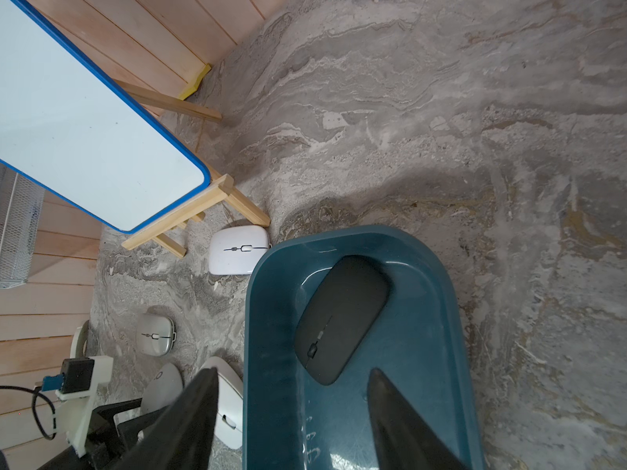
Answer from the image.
Planning a pinch grasp on the grey mouse located at [350, 297]: how wide is it in cm? Answer in a sentence. In reality, the grey mouse located at [350, 297] is 5.6 cm wide.
Using depth, how far is the grey mouse located at [350, 297] from the white mouse located at [156, 335] in cm? Answer in a sentence. The actual distance between the grey mouse located at [350, 297] and the white mouse located at [156, 335] is close to 34.0 cm.
Depth estimate for the wooden easel, please. Answer in cm. Answer in a sentence. From the lens, the wooden easel is about 26.2 cm away.
What size is the grey mouse located at [350, 297] along its longest edge in cm? Answer in a sentence. The longest side of the grey mouse located at [350, 297] is approximately 10.8 cm.
Give me the depth of the grey mouse located at [350, 297]. Answer in cm. Answer in a sentence. The camera sees the grey mouse located at [350, 297] at a depth of 23.2 cm.
